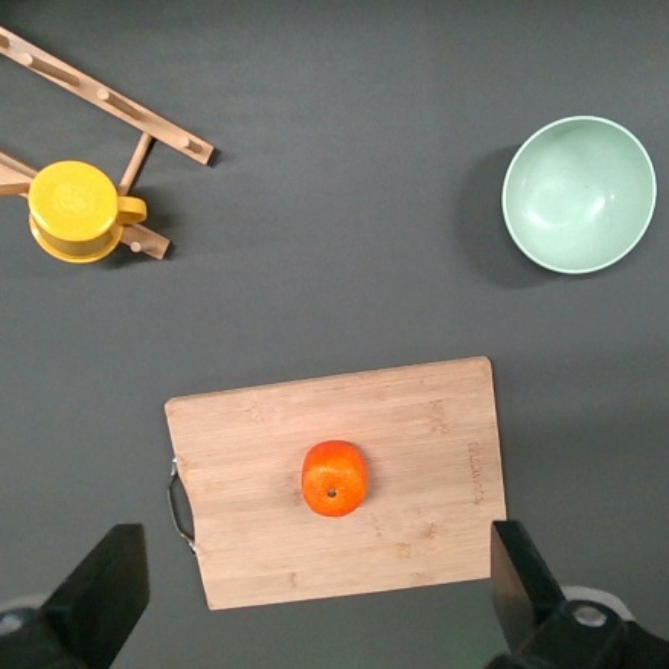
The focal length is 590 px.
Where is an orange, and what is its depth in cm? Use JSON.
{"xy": [334, 467], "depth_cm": 55.3}
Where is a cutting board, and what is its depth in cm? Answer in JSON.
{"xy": [419, 421], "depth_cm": 59.7}
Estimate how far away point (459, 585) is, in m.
0.64
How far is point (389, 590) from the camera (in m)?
0.65
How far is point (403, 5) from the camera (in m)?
0.54
